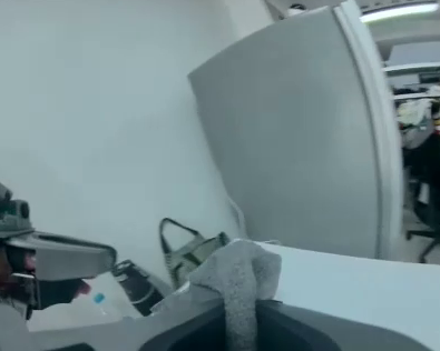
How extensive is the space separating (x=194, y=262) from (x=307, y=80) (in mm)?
578

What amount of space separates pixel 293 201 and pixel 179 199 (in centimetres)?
40.5

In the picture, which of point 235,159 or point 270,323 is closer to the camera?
point 270,323

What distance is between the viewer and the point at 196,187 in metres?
0.679

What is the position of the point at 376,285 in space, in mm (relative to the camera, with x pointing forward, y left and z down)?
(110, -174, 114)

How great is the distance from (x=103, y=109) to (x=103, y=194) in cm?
27.3

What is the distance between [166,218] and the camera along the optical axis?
57.1cm

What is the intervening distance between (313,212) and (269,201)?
0.518 feet

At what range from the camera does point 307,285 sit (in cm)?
15.9

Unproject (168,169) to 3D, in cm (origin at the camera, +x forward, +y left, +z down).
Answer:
(62.0, 18.6, -2.5)

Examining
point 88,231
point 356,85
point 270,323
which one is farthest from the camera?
point 88,231

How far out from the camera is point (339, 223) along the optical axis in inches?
16.50

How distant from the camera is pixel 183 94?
28.05 inches

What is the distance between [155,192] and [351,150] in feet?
1.997

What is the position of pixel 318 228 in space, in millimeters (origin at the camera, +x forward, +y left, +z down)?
(466, -318, 161)

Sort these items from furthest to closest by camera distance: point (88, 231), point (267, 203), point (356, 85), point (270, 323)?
point (267, 203), point (88, 231), point (356, 85), point (270, 323)

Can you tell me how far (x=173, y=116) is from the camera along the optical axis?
667mm

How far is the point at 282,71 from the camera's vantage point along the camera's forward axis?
421mm

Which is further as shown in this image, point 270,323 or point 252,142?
point 252,142

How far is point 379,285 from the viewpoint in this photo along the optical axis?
0.109m

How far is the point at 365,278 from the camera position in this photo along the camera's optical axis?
0.418 ft

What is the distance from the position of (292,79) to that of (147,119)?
0.480 m

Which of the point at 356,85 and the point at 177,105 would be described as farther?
the point at 177,105
